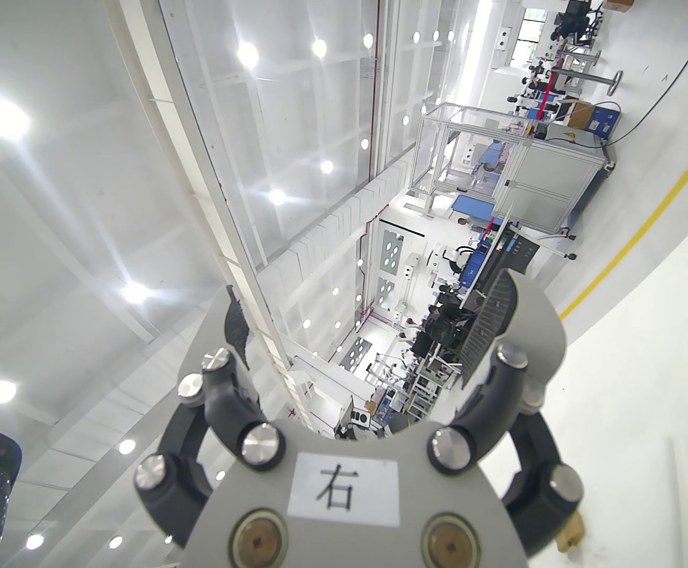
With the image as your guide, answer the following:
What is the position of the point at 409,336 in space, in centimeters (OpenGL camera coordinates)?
(164.3, -179.9, -691.7)

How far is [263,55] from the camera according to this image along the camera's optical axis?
118.00 inches

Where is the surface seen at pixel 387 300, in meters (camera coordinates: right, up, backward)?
(1.130, -0.886, -7.450)

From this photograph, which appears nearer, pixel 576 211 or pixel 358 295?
pixel 576 211

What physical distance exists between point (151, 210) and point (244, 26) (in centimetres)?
230.5

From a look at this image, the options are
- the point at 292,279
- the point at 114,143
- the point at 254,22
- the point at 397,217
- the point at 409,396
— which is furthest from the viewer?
the point at 397,217

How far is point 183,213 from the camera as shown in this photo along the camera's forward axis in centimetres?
301.6

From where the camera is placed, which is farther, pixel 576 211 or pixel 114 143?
pixel 576 211

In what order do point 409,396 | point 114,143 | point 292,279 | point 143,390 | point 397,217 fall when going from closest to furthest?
point 114,143
point 143,390
point 292,279
point 409,396
point 397,217

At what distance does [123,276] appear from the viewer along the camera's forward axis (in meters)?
2.696

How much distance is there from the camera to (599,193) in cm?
240.4

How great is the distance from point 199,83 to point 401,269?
18.959 feet

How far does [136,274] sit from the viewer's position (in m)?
2.816

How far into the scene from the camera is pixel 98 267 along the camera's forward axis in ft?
8.028

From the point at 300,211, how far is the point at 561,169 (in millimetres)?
3640

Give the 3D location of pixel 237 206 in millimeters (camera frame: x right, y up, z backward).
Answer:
(-1567, 899, -3565)

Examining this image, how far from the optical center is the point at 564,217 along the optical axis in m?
2.744

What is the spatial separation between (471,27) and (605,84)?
3.833 meters

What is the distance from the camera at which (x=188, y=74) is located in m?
2.487

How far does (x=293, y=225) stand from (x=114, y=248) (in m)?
2.576

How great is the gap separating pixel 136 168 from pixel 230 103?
1318 mm

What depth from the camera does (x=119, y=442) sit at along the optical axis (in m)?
2.991
